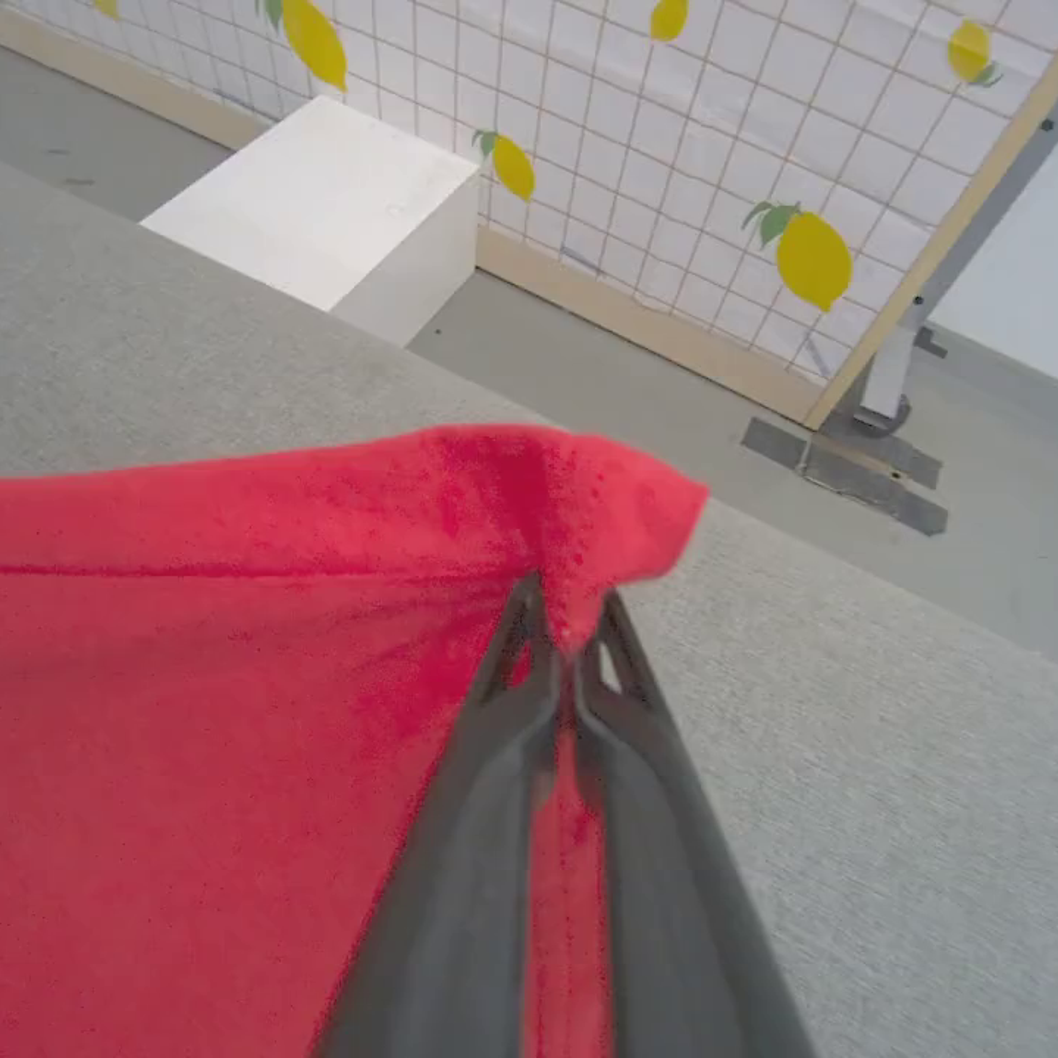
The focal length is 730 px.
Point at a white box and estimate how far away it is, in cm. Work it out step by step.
Pixel: (331, 213)
Endpoints: (231, 156), (470, 275)
Span in pixels = √((470 - 231)² + (275 - 156)²) = 267 px
Physical span ≈ 29.3 cm
Depth = focal length · physical span / span in pixels = 730 · 29.3 / 267 = 80.1 cm
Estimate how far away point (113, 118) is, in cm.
101.5
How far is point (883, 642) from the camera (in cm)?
33.7
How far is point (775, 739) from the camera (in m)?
0.30
